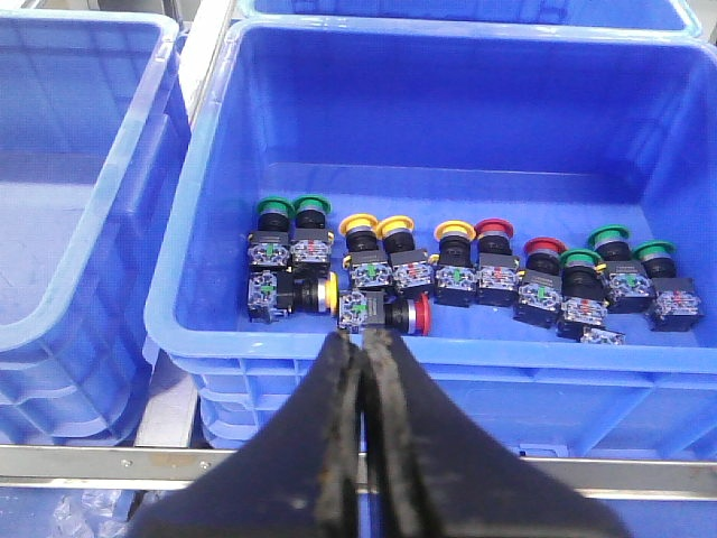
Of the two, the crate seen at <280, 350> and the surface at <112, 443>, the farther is the surface at <112, 443>.
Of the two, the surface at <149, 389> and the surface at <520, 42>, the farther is the surface at <520, 42>.
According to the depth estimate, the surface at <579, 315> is 18 inches from the camera.
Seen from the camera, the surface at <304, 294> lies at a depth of 18 inches.
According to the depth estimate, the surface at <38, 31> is 19 inches from the camera.
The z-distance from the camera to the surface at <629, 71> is 20 inches.
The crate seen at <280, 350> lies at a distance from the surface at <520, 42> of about 14 inches.
